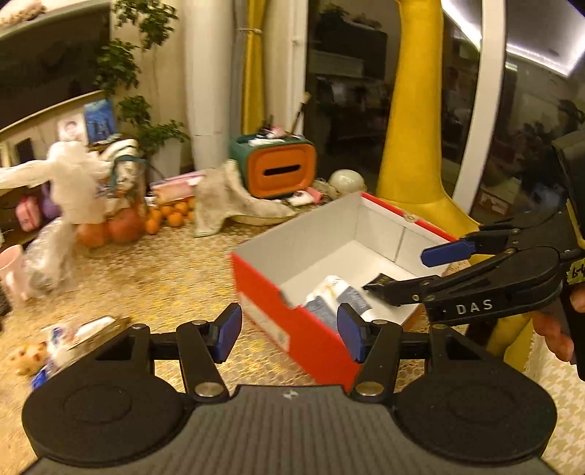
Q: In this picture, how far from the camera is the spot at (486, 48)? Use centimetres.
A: 62.3
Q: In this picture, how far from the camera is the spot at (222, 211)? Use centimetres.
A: 59.2
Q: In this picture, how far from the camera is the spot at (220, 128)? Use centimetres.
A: 160.7
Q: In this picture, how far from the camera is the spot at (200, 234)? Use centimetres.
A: 54.9
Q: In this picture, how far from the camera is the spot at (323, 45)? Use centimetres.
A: 158.6
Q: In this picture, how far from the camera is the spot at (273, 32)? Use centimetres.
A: 127.4
